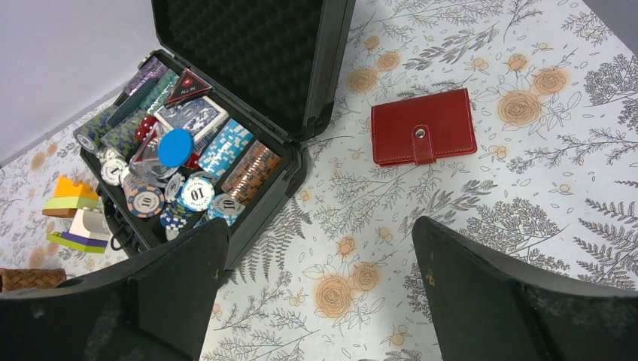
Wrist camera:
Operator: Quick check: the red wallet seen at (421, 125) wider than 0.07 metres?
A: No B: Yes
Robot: B
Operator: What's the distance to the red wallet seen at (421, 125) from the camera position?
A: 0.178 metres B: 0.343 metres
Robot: B
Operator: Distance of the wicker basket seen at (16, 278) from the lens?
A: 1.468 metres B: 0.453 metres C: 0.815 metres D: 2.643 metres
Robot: B
